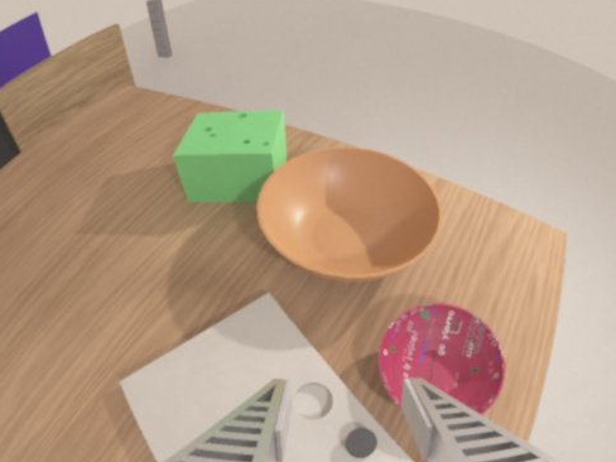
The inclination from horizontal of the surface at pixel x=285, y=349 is 0°.
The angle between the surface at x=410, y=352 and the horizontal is 34°.
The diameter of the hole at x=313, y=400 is 3.1 cm.
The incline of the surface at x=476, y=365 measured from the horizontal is 37°.
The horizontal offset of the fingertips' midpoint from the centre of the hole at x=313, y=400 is 3.9 cm.
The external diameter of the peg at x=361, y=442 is 2.3 cm.
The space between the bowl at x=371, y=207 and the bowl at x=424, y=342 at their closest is 3.3 cm.
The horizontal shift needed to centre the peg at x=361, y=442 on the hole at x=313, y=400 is 5.1 cm.
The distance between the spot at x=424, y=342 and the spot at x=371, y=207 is 17.1 cm.
